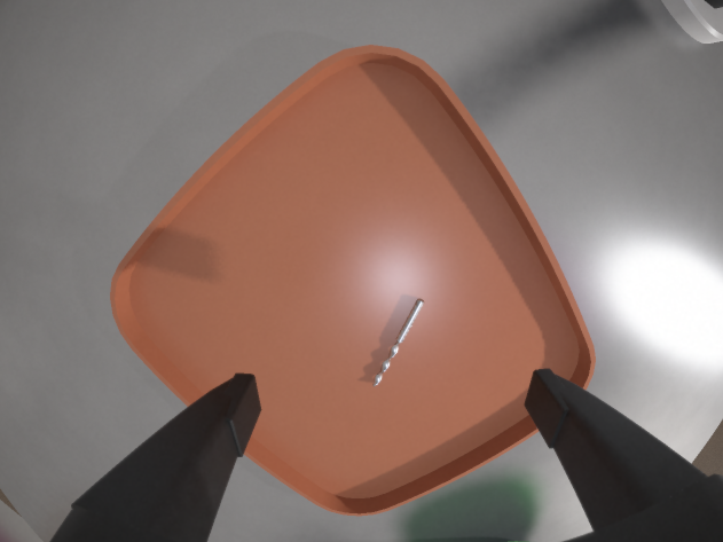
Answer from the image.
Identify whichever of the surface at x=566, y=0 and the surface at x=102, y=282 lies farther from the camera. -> The surface at x=102, y=282.
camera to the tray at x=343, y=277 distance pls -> 14.6 cm.
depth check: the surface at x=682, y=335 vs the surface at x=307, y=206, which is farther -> The surface at x=682, y=335.
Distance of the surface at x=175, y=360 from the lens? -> 16.0 cm.
